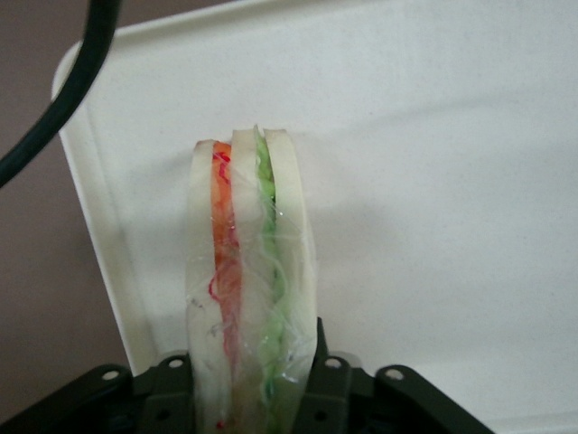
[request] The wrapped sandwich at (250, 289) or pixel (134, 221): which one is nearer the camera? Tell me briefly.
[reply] Going with the wrapped sandwich at (250, 289).
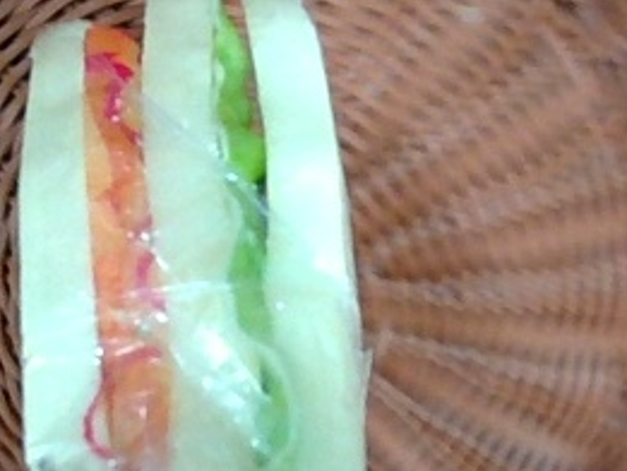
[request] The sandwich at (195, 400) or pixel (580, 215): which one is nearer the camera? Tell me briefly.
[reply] Going with the sandwich at (195, 400).
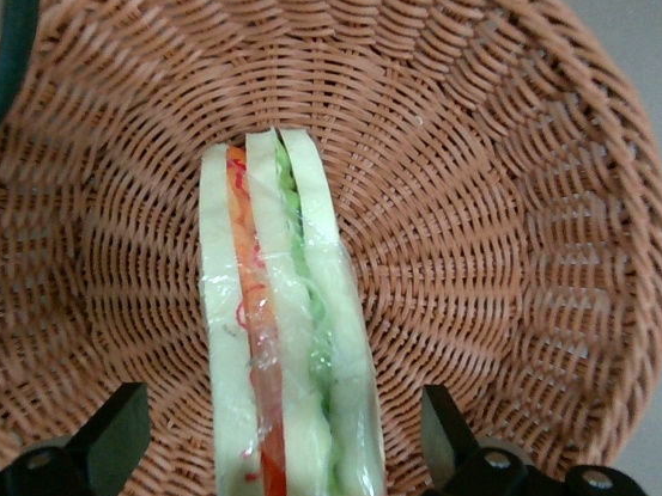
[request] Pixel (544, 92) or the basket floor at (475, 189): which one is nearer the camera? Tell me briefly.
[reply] Going with pixel (544, 92).
